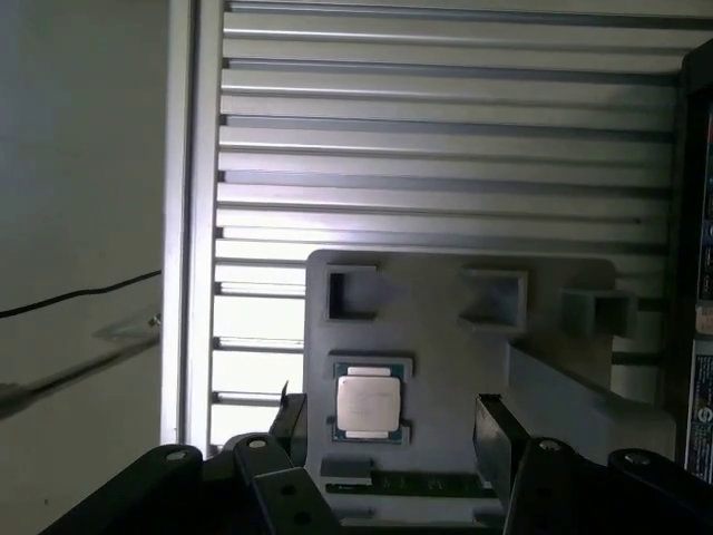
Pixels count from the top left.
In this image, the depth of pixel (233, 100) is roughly 30.9 centimetres.
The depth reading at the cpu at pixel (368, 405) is 29.6 centimetres.
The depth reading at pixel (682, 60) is 30.4 centimetres.
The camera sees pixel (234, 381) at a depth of 31.8 centimetres.
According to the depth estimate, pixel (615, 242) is 31.2 centimetres from the camera.
